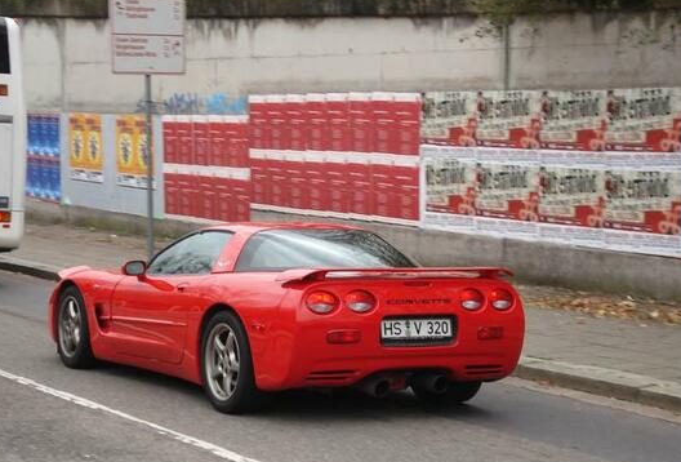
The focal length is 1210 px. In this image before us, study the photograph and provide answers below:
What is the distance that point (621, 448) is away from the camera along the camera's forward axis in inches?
305

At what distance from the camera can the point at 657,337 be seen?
11.6 meters

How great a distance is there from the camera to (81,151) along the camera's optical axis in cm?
2416

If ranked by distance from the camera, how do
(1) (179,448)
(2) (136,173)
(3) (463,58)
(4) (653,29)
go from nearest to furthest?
(1) (179,448)
(4) (653,29)
(3) (463,58)
(2) (136,173)

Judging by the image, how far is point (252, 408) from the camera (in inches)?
324

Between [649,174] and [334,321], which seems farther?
[649,174]

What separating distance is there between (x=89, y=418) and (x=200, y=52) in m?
13.4

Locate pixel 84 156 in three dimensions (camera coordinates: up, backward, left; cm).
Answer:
(147, -2404, 508)

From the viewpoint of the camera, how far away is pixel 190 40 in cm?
2117

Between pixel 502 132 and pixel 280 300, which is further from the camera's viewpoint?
pixel 502 132

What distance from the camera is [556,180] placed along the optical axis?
14621 mm

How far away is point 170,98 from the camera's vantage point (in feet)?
70.4

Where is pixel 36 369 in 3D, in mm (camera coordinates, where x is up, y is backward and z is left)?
(-1157, -10125, 2535)

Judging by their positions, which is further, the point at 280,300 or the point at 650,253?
the point at 650,253

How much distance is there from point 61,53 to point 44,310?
37.9 feet

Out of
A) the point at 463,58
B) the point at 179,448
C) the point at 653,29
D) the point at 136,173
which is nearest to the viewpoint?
the point at 179,448

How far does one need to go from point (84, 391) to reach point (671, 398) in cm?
440

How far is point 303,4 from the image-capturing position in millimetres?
18478

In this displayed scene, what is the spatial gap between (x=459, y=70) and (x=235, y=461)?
9.77 m

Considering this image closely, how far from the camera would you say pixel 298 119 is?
1861 cm

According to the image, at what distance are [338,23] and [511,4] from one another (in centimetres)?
424

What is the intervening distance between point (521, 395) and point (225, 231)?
2709 mm

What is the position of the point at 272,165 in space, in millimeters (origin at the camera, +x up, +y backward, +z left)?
(1036, -19275, 1077)
